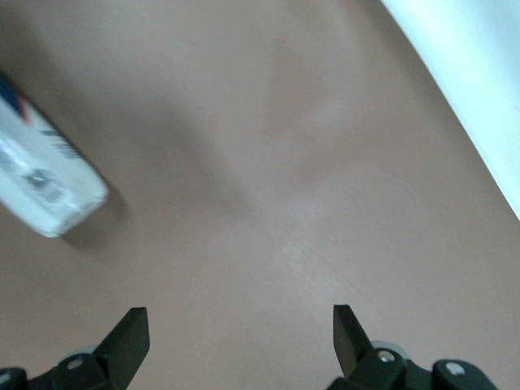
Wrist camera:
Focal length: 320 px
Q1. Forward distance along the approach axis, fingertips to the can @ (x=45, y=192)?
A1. 124 millimeters

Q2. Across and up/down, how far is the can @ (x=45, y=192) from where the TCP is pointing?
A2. 182 millimeters to the left / 50 millimeters up

